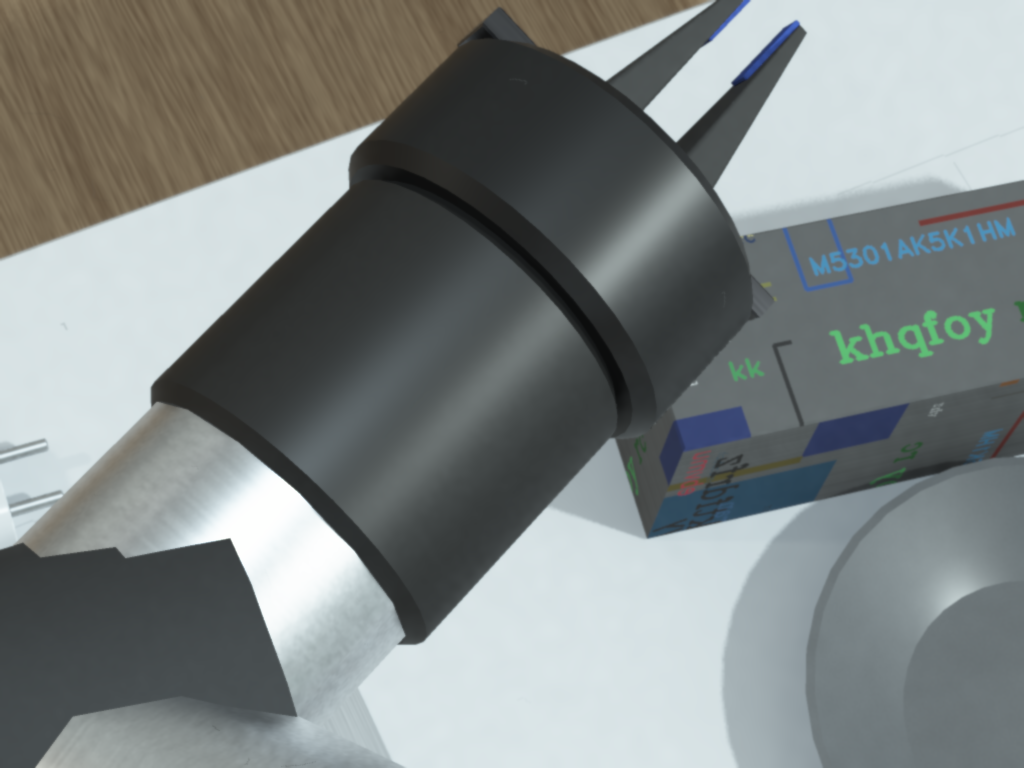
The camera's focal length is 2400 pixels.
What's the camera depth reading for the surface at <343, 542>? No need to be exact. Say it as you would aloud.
Forty-five centimetres.
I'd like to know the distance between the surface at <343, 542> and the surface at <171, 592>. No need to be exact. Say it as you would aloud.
Three centimetres.
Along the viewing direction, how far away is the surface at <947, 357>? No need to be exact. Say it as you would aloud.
Seventy-six centimetres.
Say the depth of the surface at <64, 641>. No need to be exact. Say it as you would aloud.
Forty-two centimetres.
